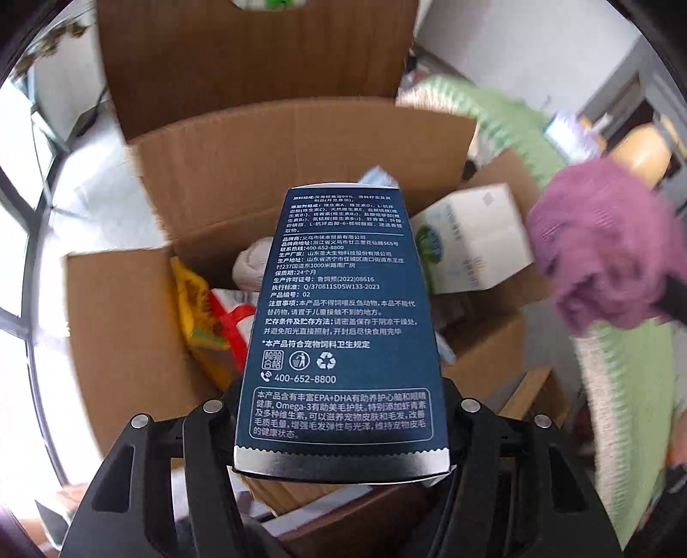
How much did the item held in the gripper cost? I can't tell its price from the photo.
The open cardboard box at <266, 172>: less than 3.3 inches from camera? No
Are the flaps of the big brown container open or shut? The flaps are open.
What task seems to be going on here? The gripper seems to be putting a packaged product into a cardboard box or taking it out.
